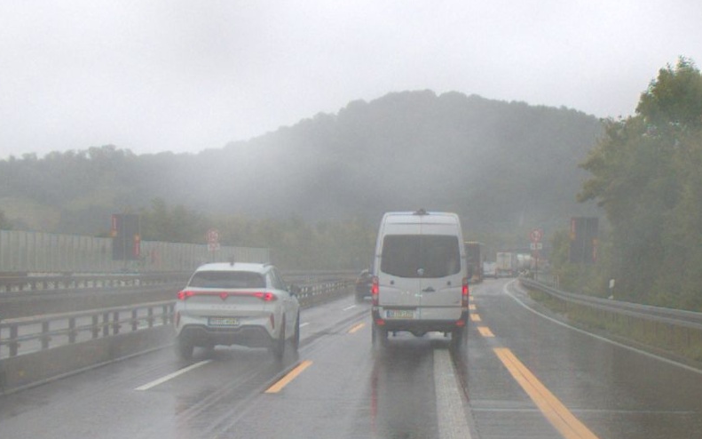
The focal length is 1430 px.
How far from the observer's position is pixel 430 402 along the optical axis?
2794 cm

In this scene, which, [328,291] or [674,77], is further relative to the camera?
[328,291]

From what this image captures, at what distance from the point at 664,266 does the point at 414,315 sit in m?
26.1

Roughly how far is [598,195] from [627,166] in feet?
12.6

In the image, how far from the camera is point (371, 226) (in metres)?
28.2

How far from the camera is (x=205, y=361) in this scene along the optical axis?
2365 centimetres

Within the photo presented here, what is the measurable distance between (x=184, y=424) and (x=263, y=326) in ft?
6.44

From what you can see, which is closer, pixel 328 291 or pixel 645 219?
pixel 645 219

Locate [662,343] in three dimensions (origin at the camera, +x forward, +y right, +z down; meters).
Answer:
(31.16, 6.87, 2.61)

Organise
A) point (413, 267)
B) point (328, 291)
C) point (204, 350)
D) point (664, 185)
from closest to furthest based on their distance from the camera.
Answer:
point (204, 350), point (413, 267), point (664, 185), point (328, 291)

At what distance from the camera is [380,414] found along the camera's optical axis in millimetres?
27930

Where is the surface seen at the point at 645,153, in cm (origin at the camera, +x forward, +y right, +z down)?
(5912, 1225, -262)

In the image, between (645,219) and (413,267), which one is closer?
(413,267)

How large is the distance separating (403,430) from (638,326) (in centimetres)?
1138

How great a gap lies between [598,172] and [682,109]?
21.1 feet

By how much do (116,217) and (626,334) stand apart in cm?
3365

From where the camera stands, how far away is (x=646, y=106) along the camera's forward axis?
2305 inches

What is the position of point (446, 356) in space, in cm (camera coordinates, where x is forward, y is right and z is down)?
(2576, 173, 236)

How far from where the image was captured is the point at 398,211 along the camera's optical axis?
28.1 m

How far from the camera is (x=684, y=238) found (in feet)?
172

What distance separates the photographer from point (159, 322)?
27.1 m

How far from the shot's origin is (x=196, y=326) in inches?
918

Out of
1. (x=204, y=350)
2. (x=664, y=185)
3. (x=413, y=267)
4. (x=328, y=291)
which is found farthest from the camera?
(x=328, y=291)
